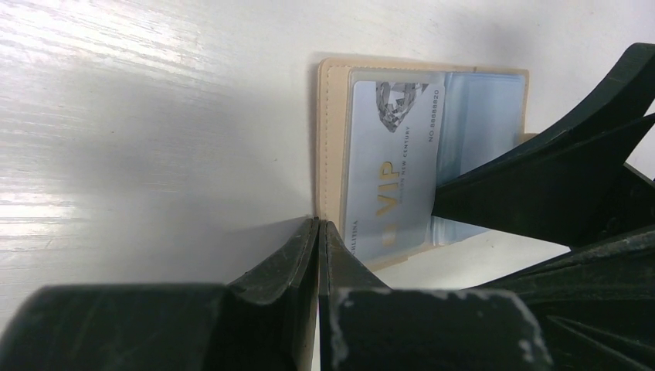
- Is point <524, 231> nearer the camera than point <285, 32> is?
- No
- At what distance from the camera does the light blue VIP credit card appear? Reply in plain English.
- It's 168 mm away.
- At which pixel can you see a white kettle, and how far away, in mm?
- I don't see a white kettle.
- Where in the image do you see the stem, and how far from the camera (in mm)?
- I can't spot any stem.
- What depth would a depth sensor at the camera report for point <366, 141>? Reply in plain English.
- Roughly 155 mm.
